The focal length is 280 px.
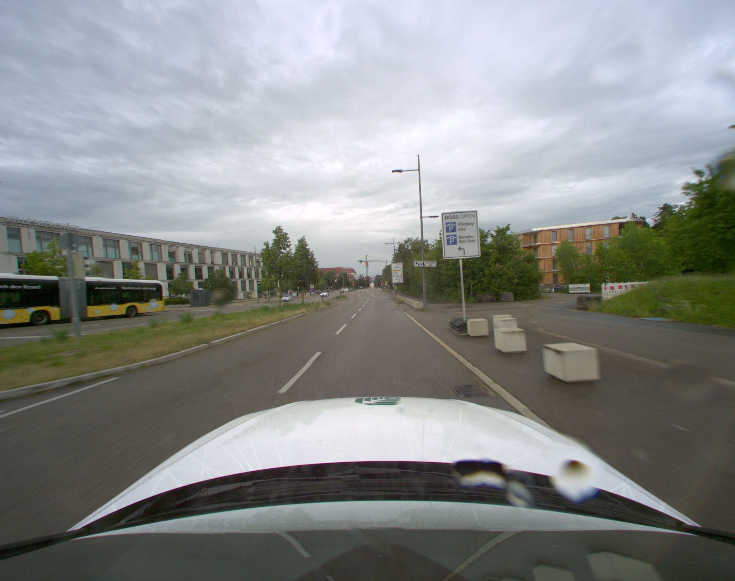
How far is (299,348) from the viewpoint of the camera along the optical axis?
7.86 m

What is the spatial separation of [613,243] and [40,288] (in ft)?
173

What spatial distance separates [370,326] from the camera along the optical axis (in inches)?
477

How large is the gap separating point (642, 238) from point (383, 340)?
3677 centimetres

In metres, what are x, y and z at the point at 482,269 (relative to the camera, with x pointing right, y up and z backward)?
(10.00, 1.79, -24.11)

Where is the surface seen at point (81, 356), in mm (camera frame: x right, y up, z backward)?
(-6540, -1504, -6601)

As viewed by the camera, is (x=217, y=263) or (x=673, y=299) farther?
(x=217, y=263)

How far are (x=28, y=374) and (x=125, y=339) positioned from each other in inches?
160

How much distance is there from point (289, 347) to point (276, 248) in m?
16.6

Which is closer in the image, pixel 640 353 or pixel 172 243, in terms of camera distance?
pixel 640 353

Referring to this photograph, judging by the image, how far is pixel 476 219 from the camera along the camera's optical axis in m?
9.60

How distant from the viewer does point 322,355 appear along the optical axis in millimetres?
6913

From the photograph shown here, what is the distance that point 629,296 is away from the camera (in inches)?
476

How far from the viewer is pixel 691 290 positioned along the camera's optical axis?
32.8ft

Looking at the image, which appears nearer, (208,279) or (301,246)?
(301,246)

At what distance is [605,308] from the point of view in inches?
486

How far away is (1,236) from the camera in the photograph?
38.0 m

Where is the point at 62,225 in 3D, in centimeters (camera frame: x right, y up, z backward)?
(-4686, 987, -4436)

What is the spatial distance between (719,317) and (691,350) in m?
4.87

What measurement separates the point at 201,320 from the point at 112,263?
50956mm

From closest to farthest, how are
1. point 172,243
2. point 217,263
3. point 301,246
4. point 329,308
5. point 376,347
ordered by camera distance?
point 376,347 < point 329,308 < point 301,246 < point 172,243 < point 217,263

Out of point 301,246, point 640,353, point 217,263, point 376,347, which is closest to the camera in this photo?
point 640,353

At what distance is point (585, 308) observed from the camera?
13823 millimetres
